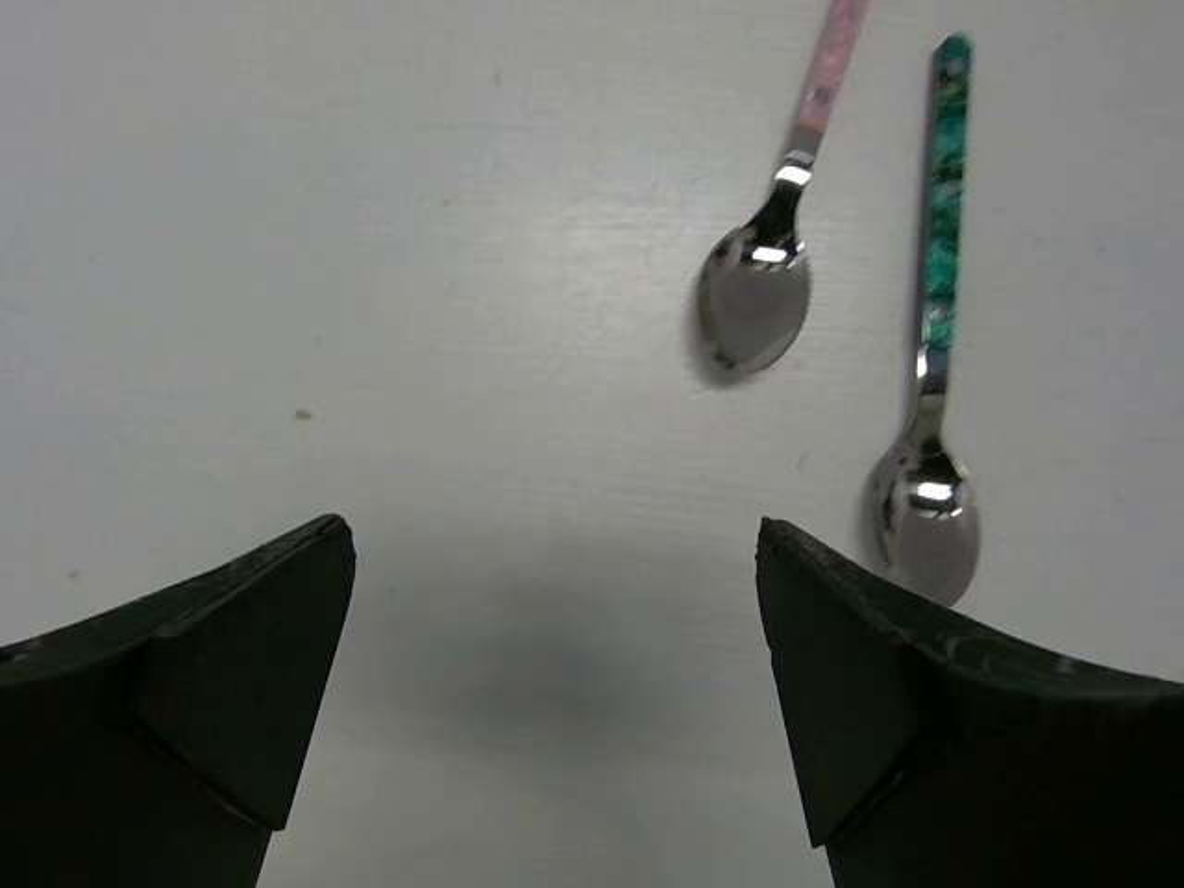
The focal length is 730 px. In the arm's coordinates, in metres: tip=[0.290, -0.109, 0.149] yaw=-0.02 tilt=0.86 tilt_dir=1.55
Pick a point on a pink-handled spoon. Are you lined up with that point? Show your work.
Pink-handled spoon: at (753, 285)
Spot straight below the gripper: (567, 484)
Error right in the image ≈ 0.068 m
Error up in the image ≈ 0.072 m
Image right, in the arm's axes = (cos(yaw), sin(yaw)) = (cos(-0.02), sin(-0.02)) = (1.000, -0.020)
Image up, in the arm's axes = (-sin(yaw), cos(yaw)) = (0.020, 1.000)
Move = error right * image right + error up * image up = 0.068 * (1.000, -0.020) + 0.072 * (0.020, 1.000) = (0.069, 0.071) m
Target = tip + move = (0.290, -0.109) + (0.069, 0.071) = (0.359, -0.038) m
Distance to move = sqrt(0.069^2 + 0.071^2) = 0.099 m
Lined up (within 0.02 m)? 0.099 >= 0.02, so no
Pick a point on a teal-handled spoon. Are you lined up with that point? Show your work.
Teal-handled spoon: at (922, 498)
Spot straight below the gripper: (567, 484)
Error right in the image ≈ 0.130 m
Error up in the image ≈ -0.003 m
Image right, in the arm's axes = (cos(yaw), sin(yaw)) = (cos(-0.02), sin(-0.02)) = (1.000, -0.020)
Image up, in the arm's axes = (-sin(yaw), cos(yaw)) = (0.020, 1.000)
Move = error right * image right + error up * image up = 0.130 * (1.000, -0.020) + (-0.003) * (0.020, 1.000) = (0.130, -0.006) m
Target = tip + move = (0.290, -0.109) + (0.130, -0.006) = (0.420, -0.115) m
Distance to move = sqrt(0.130^2 + (-0.006)^2) = 0.130 m
Lined up (within 0.02 m)? 0.130 >= 0.02, so no
